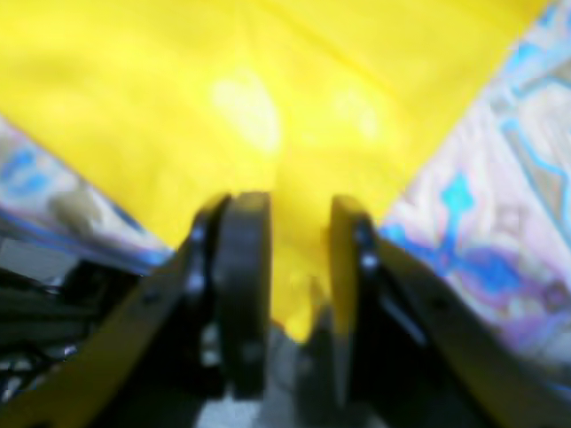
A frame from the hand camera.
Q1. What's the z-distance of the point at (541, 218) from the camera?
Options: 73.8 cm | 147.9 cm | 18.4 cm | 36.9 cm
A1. 18.4 cm

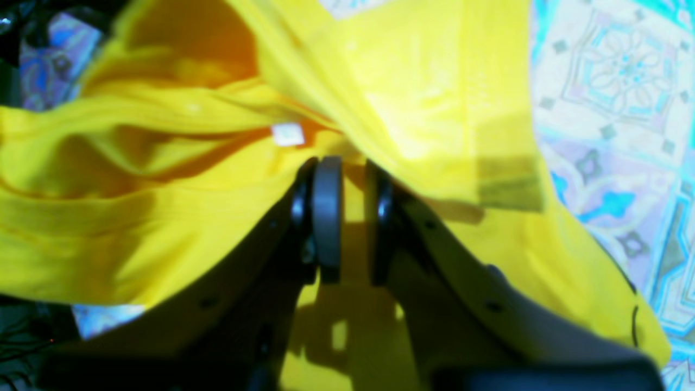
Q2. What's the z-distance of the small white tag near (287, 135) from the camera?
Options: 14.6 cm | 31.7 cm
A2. 14.6 cm

